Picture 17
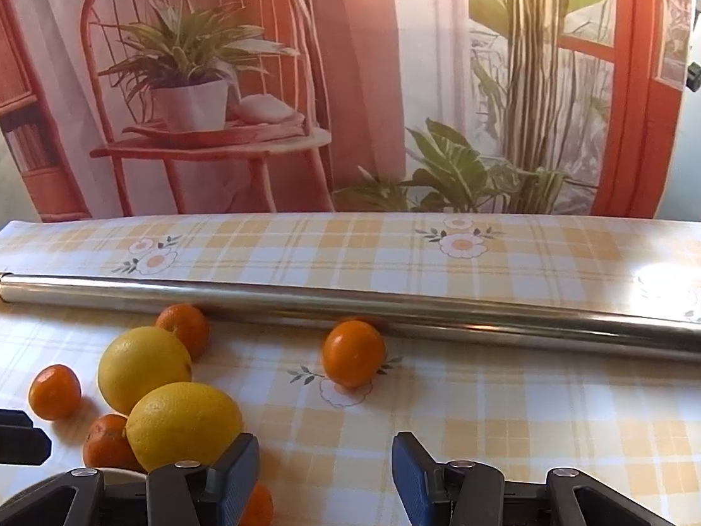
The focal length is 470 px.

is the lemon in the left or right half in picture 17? Left.
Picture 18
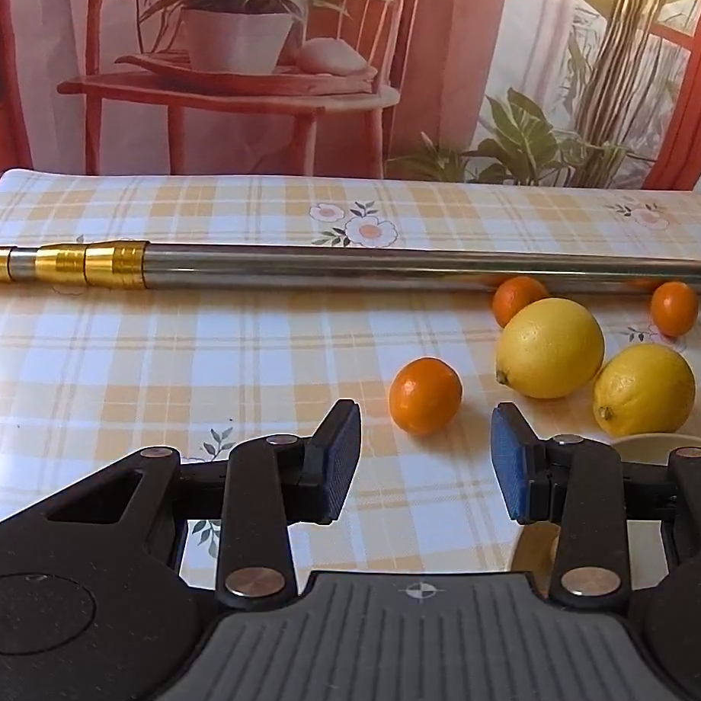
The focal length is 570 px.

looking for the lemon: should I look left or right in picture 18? Right.
